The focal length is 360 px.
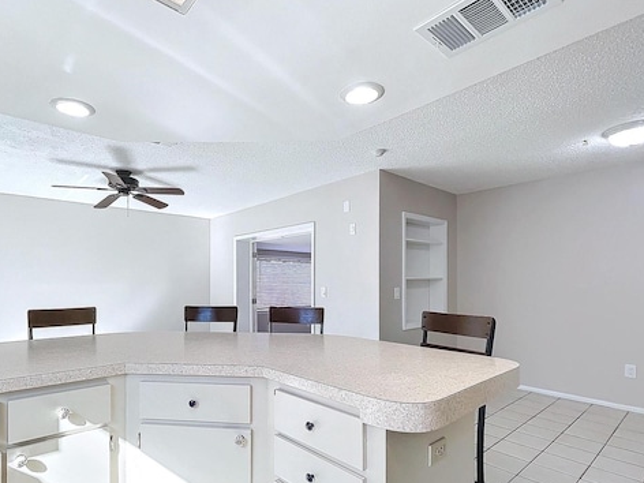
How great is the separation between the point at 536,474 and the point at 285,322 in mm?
1934

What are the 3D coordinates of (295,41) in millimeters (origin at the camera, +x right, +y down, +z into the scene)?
(-110, -708, 1361)

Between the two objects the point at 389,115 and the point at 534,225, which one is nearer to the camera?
the point at 389,115

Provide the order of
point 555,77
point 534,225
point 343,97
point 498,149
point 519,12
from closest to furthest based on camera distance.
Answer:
point 519,12, point 343,97, point 555,77, point 498,149, point 534,225

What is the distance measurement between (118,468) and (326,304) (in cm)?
301

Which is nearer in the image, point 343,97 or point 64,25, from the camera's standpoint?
point 64,25

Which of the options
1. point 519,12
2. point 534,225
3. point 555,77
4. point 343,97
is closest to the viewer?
point 519,12

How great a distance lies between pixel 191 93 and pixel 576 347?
450 centimetres

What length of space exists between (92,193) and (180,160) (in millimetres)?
1987

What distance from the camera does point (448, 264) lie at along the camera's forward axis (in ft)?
16.0

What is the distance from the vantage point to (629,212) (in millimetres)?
3996

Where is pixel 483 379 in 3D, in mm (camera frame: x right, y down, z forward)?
(521, 464, 1238)

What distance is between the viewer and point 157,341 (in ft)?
6.29

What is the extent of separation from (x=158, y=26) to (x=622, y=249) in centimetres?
453

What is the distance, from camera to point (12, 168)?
339 centimetres

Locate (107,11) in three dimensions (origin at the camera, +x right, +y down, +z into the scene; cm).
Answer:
(-69, -73, 114)

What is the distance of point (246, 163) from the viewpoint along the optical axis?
3.49m

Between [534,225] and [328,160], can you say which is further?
[534,225]

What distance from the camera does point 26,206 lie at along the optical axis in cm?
445

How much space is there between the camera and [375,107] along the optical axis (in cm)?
188

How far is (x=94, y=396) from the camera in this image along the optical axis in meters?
1.31

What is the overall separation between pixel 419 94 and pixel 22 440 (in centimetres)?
216

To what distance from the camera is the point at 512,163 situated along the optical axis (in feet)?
12.7
